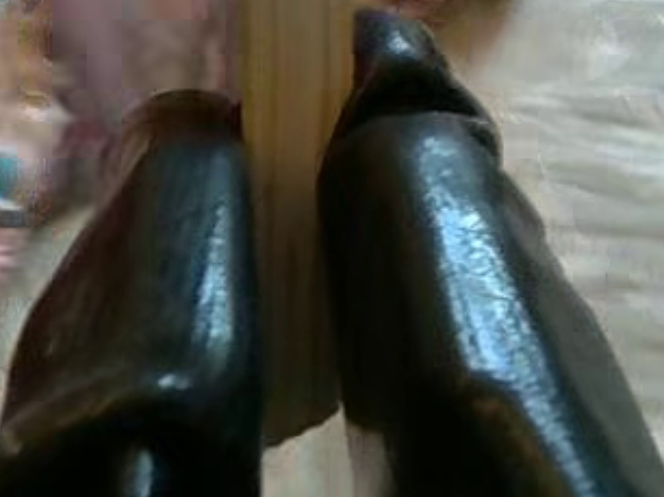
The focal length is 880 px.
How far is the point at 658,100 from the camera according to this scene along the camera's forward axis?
0.51m

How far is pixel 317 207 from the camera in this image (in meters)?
0.08

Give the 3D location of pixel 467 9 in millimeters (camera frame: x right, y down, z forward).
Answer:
(86, -154, 556)

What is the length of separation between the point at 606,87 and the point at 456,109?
47.1 centimetres

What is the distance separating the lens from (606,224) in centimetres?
46.5

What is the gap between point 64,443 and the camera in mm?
66

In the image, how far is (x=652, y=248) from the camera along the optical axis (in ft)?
1.50

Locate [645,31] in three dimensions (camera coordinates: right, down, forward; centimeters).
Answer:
(19.3, -13.5, 54.4)

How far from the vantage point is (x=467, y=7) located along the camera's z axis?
55.7cm

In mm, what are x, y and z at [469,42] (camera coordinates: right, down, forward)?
(85, -129, 541)

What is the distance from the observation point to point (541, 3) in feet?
1.83

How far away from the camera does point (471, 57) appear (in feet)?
1.75

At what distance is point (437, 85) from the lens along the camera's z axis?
7.8 cm
